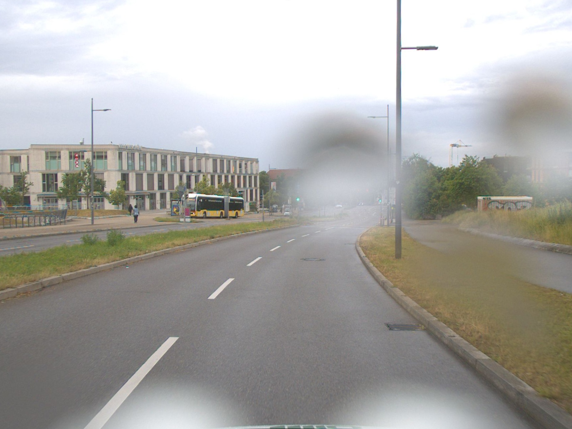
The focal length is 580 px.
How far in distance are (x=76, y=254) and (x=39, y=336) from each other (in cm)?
957

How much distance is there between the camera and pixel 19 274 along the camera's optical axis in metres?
12.0

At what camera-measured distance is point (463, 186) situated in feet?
219

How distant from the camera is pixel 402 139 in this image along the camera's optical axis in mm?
17093

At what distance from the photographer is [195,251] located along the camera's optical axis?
21.5 metres

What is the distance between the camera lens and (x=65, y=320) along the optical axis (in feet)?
26.0

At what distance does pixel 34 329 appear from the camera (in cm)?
741

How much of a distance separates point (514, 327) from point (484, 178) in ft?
200

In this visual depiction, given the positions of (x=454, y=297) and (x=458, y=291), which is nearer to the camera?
(x=454, y=297)

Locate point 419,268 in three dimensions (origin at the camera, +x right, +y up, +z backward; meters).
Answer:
(3.31, -1.27, -14.25)

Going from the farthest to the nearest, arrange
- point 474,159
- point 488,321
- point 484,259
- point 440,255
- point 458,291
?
1. point 474,159
2. point 440,255
3. point 484,259
4. point 458,291
5. point 488,321

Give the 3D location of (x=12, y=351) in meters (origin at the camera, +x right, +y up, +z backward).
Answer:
(-2.95, -1.40, -6.23)

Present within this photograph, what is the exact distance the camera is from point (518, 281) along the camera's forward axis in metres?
11.5

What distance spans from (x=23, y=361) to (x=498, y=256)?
1472cm

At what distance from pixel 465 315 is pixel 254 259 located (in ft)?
37.2

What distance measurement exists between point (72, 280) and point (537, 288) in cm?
910

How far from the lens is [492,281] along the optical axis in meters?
11.3

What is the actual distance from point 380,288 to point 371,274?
2.88 metres

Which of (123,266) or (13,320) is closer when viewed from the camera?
(13,320)

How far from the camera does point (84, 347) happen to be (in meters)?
6.51

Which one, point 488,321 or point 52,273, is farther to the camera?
point 52,273

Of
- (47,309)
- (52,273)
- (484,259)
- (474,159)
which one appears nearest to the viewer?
(47,309)

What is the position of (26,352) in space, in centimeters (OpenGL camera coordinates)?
(-277, -141, -618)
